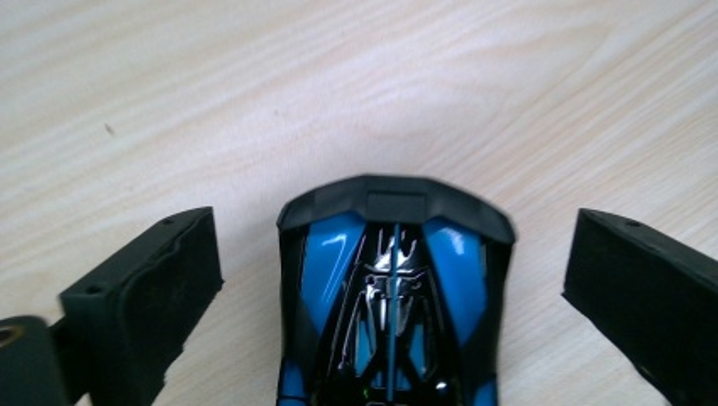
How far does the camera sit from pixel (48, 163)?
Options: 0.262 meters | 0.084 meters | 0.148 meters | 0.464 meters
0.148 meters
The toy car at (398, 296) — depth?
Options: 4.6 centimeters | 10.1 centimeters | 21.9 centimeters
10.1 centimeters
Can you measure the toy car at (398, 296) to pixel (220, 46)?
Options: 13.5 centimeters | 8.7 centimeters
13.5 centimeters
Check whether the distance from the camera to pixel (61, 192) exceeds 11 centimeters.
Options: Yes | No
Yes
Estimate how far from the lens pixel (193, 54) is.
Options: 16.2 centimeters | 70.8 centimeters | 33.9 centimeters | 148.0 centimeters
16.2 centimeters
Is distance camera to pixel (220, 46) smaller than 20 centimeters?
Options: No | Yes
Yes
